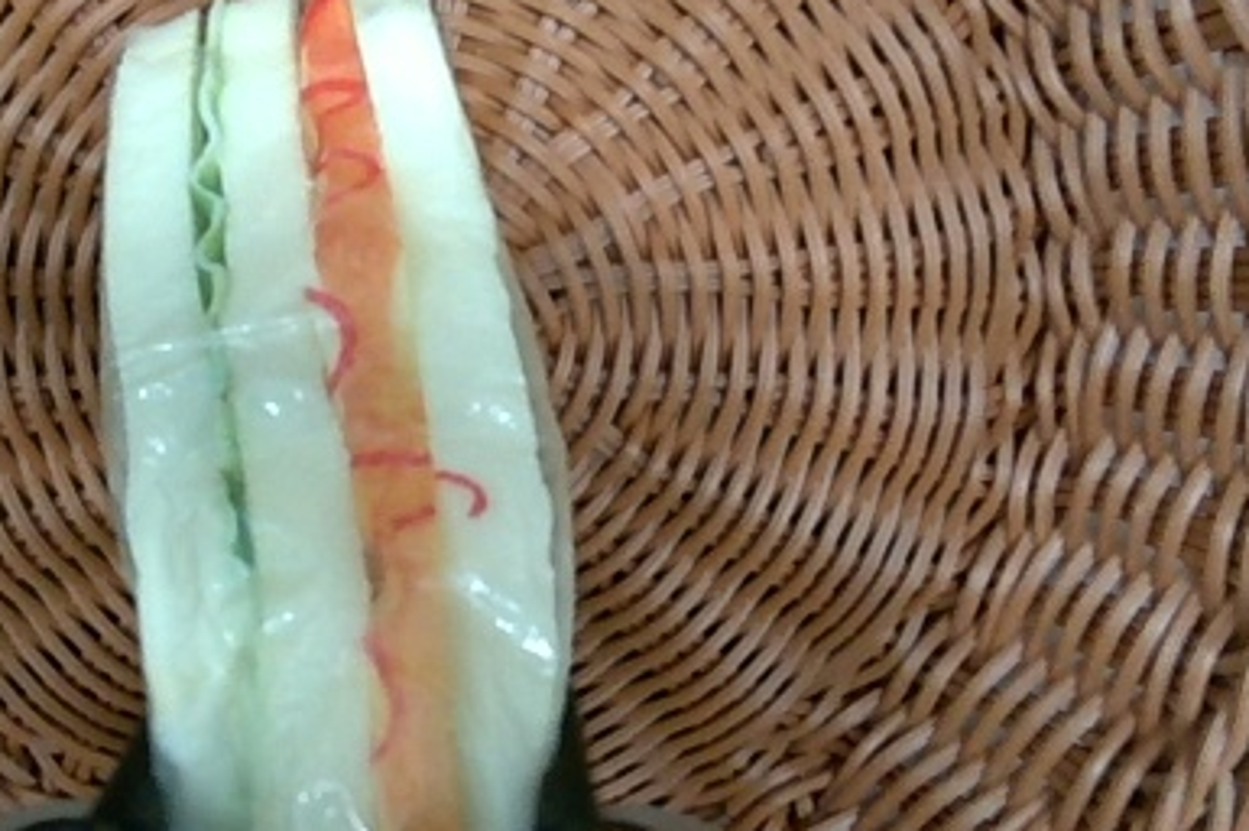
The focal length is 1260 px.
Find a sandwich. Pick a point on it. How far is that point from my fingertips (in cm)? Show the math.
Where the fingertips would meet: pixel (372, 744), depth ≈ 16.3 cm
Sandwich: pixel (332, 618), depth ≈ 13.9 cm
Ahead = object depth - fingertip depth = 13.9 - 16.3 = -2.4 cm
Right of the fingertips ≈ -0.3 cm
Down from the fingertips ≈ -2.2 cm
Straight-line distance = √(ahead² + right² + down²) = √((-2.4)² + (-0.3)² + (-2.2)²) = 3.3 cm
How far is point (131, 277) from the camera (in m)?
0.159
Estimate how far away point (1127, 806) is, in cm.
19.2
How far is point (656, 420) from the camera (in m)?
0.218
